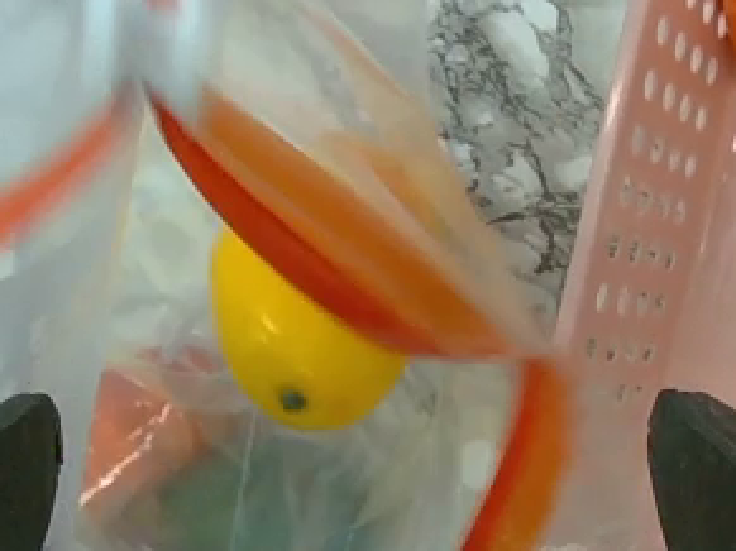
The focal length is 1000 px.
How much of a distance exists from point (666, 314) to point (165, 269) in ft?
0.758

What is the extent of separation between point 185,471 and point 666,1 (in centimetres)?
24.3

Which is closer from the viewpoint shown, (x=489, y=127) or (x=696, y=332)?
(x=696, y=332)

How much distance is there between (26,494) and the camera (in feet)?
0.443

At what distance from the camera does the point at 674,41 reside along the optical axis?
0.901 feet

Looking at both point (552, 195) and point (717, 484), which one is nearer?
point (717, 484)

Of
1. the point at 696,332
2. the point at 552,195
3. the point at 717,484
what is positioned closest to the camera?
the point at 717,484

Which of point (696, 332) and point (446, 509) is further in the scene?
point (446, 509)

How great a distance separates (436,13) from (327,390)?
180 millimetres

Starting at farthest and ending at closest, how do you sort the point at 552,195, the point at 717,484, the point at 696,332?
1. the point at 552,195
2. the point at 696,332
3. the point at 717,484

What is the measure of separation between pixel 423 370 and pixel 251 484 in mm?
79

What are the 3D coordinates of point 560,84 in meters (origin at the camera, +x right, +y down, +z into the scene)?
(0.069, -0.069, 0.358)

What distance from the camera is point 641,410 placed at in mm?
327

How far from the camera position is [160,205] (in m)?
0.458

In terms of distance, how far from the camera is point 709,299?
326mm

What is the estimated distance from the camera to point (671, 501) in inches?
5.43

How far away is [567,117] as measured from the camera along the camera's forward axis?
0.356 metres

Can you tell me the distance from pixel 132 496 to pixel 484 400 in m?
0.141

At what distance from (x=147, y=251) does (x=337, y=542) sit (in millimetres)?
164

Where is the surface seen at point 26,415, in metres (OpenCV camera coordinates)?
(-0.046, 0.019, 0.136)

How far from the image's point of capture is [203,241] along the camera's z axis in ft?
1.451

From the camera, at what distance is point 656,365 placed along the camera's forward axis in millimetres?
328

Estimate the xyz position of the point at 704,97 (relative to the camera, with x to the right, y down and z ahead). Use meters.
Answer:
(0.104, -0.055, 0.303)
